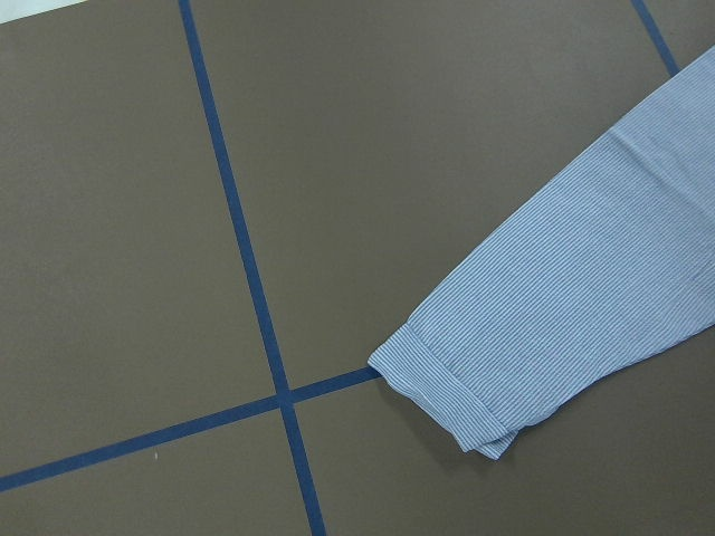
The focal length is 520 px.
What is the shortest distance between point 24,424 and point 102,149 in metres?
0.226

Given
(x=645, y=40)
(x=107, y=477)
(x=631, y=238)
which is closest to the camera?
(x=107, y=477)

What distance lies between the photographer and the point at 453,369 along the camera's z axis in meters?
0.386

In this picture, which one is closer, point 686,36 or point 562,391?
point 562,391

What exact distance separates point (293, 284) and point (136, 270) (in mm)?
125

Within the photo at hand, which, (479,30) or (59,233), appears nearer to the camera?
(59,233)

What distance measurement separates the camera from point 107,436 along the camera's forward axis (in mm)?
381

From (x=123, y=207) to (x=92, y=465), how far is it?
0.655 ft

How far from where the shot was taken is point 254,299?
406 millimetres

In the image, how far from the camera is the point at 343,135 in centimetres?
44.1

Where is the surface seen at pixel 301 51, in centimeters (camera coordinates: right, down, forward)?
(-5.1, -19.5, 46.1)

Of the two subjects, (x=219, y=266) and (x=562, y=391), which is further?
(x=219, y=266)

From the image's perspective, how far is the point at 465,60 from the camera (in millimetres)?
458

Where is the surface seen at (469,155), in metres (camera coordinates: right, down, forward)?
(0.093, -0.097, 0.435)

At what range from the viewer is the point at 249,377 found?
391 mm

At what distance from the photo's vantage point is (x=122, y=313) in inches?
15.89

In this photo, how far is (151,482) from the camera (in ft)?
1.223

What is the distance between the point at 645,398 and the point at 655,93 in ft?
0.848

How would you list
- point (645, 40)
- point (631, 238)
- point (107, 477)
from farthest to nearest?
point (645, 40)
point (631, 238)
point (107, 477)

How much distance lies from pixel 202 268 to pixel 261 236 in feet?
0.174

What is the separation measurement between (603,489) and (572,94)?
12.57 inches

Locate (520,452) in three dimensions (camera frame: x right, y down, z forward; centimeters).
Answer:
(11.7, 13.2, 37.7)

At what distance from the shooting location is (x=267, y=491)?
37.1 cm
